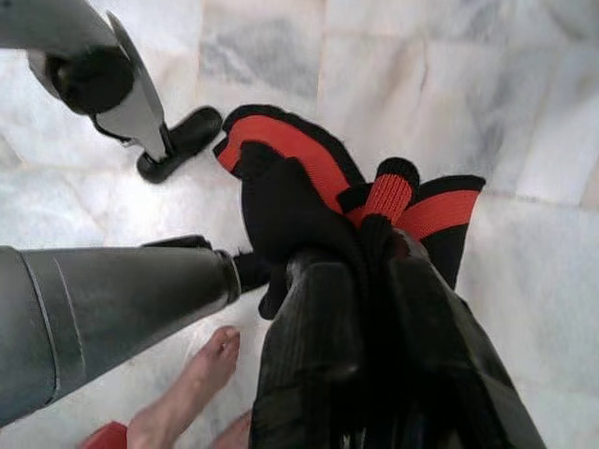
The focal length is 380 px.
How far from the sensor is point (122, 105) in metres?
0.433

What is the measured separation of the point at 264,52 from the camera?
2.449ft

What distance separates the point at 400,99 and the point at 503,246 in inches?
13.26

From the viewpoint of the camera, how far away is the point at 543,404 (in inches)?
26.48

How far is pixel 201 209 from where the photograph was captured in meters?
0.727

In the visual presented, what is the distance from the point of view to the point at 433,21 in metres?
0.732

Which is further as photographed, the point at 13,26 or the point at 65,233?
the point at 65,233

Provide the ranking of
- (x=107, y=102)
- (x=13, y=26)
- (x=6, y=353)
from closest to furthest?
(x=6, y=353)
(x=13, y=26)
(x=107, y=102)

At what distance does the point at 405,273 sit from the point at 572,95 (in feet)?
2.758

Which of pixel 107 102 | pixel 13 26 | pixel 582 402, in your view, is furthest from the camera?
pixel 582 402

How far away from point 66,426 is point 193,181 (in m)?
0.620

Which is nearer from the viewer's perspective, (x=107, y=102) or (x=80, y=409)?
(x=107, y=102)

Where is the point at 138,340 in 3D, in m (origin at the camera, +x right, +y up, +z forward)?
(-0.107, -0.082, 0.249)

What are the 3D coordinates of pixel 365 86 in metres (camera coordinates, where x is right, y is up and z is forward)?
(0.126, 0.254, 0.729)

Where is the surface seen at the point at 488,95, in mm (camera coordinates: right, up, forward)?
(357, 231, 715)

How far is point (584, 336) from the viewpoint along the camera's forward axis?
676 millimetres

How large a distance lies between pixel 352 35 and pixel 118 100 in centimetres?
49.7

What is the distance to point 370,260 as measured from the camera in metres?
0.075

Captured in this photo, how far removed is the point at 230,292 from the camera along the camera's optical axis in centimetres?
37.9

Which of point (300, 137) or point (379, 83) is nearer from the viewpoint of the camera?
point (300, 137)

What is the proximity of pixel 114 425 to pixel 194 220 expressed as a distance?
0.496 meters

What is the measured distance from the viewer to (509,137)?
0.708m

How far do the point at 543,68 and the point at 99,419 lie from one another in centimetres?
116.0
